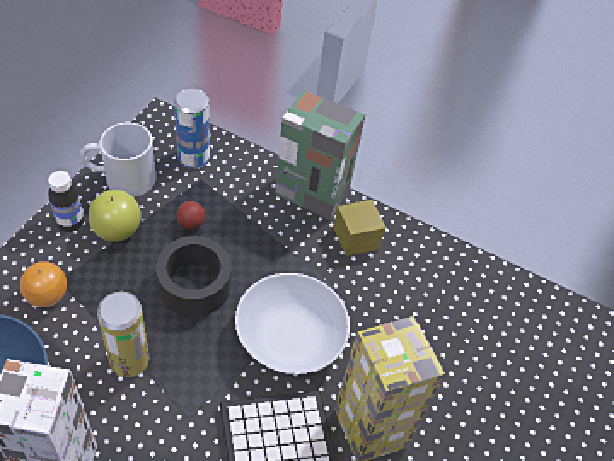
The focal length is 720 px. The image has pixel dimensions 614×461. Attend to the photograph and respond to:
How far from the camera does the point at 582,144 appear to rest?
2383 mm

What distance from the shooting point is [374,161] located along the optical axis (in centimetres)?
226.2

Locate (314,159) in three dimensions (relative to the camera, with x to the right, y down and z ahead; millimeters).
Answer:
(9, -103, 1052)

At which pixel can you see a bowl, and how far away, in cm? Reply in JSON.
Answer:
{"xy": [292, 323], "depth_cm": 101.5}

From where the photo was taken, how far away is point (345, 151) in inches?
40.14

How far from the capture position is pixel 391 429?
0.855 meters

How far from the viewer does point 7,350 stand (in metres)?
0.930

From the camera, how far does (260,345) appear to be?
98.4 cm

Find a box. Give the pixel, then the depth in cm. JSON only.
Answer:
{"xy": [318, 154], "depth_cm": 104.0}

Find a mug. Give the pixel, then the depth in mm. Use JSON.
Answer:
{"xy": [125, 145], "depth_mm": 1140}

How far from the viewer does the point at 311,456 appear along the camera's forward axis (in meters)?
0.899

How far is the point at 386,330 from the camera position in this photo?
796mm
